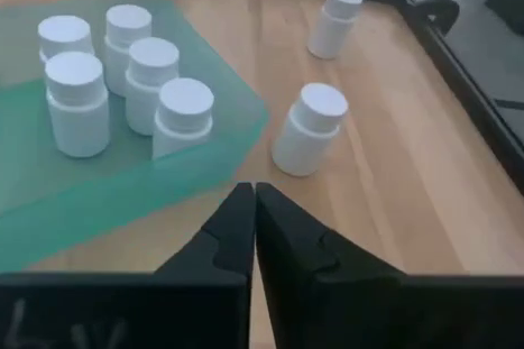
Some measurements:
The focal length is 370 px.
To stop the bottle seen at column 312, row 125 from being pushed sideways into the round white cap seen at column 73, row 69, which side of the bottle seen at column 312, row 125 should a stopper go on, left or right, as the camera sees it?
Answer: left
In image coordinates where x increases rightward, what sign, positive or negative, does the horizontal displacement from the bottle seen at column 312, row 125 to the round white cap seen at column 73, row 69 have?
Answer: negative
